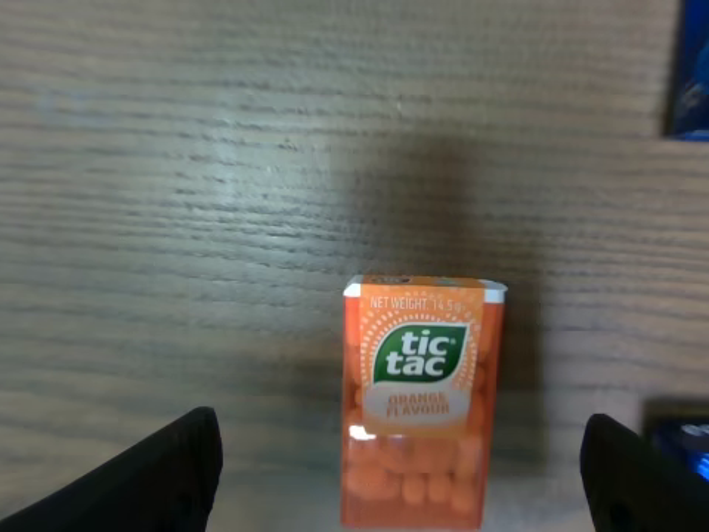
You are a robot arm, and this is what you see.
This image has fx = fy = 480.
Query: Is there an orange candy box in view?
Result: yes
